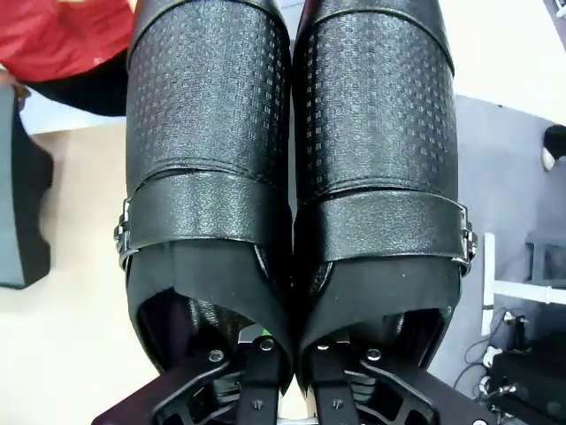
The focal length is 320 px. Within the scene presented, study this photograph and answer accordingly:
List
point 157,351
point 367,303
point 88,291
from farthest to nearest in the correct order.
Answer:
point 88,291 > point 157,351 > point 367,303

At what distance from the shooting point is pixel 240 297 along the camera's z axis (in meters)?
0.10

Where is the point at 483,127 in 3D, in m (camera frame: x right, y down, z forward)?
(0.945, -0.431, 1.272)

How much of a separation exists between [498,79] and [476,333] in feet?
3.88

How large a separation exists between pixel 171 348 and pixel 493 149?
62.82 inches

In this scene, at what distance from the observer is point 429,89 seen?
104 millimetres

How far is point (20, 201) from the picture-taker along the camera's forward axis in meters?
0.29

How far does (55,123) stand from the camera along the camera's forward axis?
1.07m

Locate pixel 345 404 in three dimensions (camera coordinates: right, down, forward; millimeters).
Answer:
(17, 52, 79)

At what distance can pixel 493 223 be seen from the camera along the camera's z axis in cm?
124.2

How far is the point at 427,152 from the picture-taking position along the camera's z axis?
102mm

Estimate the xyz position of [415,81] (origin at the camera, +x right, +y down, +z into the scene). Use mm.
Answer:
(48, -50, 102)

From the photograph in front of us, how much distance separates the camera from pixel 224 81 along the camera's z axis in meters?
0.10

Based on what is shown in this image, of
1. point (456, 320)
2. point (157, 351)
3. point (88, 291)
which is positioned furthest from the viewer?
point (456, 320)

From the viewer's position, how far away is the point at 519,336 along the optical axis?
111.7 cm

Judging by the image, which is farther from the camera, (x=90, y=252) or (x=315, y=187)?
(x=90, y=252)

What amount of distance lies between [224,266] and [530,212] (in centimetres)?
172.0

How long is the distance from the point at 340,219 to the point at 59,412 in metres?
0.51

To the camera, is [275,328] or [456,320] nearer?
[275,328]

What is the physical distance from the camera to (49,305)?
0.35 meters

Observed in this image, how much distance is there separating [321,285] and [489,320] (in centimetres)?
148.0

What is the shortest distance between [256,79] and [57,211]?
39.2 cm

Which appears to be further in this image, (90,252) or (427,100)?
(90,252)
